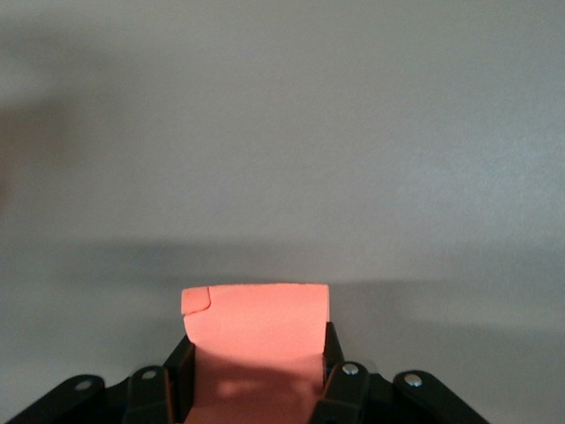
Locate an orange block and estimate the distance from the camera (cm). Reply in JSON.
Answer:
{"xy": [257, 339], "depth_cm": 13.3}

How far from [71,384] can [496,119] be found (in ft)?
0.817

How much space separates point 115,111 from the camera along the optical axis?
0.832ft

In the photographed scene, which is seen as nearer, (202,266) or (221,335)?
(221,335)

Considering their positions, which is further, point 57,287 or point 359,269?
point 57,287

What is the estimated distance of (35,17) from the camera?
0.876ft

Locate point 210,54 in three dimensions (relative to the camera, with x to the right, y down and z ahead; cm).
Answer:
(-5.3, -11.3, 24.2)

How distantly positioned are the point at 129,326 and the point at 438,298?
0.215m

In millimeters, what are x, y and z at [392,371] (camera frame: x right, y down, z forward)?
(69, 101, 216)

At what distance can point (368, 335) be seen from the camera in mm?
219

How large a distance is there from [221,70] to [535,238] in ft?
0.757

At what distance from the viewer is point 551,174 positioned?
0.666 feet

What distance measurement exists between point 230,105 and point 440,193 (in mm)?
151

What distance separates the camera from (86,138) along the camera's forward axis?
0.257 meters

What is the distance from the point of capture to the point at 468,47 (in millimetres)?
212

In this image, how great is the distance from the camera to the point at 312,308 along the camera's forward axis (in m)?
0.133

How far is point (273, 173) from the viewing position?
0.761 ft

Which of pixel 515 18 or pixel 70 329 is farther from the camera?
pixel 70 329
